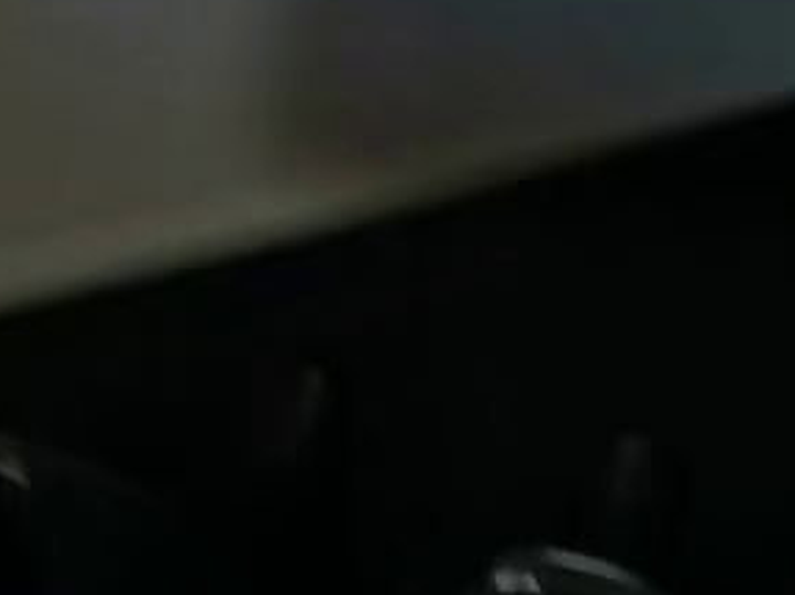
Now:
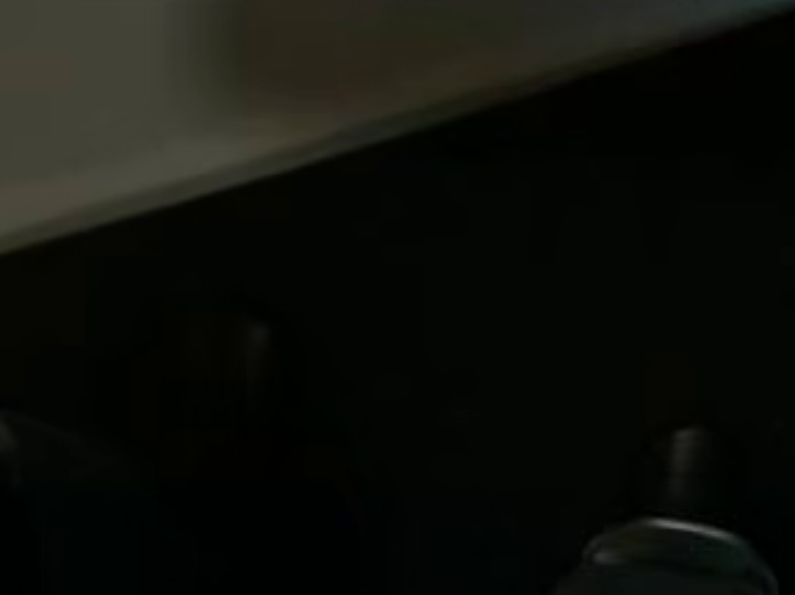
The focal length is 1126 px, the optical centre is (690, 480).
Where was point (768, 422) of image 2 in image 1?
out of view
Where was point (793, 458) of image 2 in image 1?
out of view
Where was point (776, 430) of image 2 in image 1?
out of view
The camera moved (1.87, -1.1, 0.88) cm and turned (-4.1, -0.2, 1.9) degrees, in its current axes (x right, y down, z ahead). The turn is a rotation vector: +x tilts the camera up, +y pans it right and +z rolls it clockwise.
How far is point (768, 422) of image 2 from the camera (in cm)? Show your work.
In image 1: out of view, so can't triangulate
Depth by eye ≈ 53.4 cm
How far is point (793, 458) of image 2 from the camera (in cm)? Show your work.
In image 1: out of view, so can't triangulate
Depth by eye ≈ 53.5 cm
